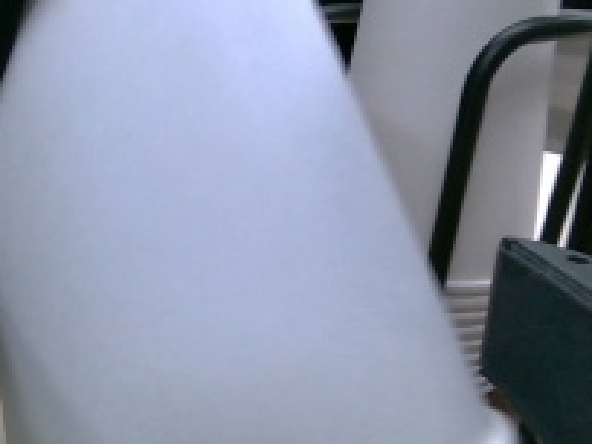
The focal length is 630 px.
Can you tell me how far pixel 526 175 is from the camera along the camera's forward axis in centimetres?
20.3

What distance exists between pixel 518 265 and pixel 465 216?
9.9 centimetres

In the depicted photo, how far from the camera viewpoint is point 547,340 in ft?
0.307

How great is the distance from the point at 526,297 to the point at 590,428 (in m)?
0.020

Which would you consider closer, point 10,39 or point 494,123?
point 10,39

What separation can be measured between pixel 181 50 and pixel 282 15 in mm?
16

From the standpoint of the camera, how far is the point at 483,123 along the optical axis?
7.44 inches

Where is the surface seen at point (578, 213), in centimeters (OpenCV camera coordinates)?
(6.1, -0.2, 15.3)

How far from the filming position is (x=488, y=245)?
20.3 centimetres

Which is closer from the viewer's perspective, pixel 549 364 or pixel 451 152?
pixel 549 364

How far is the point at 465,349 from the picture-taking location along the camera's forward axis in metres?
0.213

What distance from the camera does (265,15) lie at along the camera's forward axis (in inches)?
3.33

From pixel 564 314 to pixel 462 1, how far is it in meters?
0.116

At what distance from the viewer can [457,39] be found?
0.183 metres

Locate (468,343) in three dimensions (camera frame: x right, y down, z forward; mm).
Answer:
(53, 39, 212)

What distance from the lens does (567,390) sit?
0.293ft

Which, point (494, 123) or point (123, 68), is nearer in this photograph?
point (123, 68)
